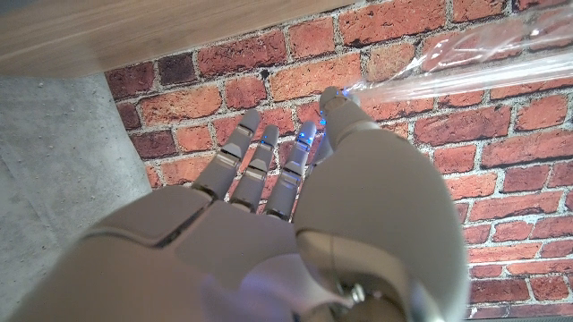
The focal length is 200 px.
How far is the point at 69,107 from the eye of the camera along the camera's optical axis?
1.464 feet

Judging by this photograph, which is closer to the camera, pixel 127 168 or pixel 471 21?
pixel 471 21

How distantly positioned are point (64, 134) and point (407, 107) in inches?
28.85

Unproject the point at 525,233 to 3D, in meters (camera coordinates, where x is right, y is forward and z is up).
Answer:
(0.581, 0.493, -0.149)

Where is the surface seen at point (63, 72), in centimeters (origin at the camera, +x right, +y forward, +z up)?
(-43.7, 38.4, 17.1)

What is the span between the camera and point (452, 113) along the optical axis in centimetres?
40.7

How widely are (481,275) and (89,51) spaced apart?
1.004 metres

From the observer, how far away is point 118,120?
1.822ft

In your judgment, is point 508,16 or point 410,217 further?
point 508,16

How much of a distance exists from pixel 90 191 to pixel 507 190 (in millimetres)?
966

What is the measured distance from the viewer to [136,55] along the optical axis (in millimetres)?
380

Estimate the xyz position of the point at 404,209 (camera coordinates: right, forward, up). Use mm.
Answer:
(28, 48, -9)

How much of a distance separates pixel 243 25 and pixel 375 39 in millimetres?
246

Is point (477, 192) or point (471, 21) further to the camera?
point (477, 192)

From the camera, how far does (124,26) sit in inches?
10.51

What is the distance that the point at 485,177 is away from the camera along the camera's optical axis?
448 millimetres

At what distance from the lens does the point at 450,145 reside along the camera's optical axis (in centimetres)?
42.9

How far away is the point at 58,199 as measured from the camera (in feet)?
1.345

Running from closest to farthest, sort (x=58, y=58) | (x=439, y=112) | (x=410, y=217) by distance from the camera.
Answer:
(x=410, y=217) → (x=58, y=58) → (x=439, y=112)

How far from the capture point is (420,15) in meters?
0.362

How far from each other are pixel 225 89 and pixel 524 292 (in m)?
0.930

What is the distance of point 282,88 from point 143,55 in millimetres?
279

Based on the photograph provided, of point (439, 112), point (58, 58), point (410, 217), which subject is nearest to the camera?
point (410, 217)
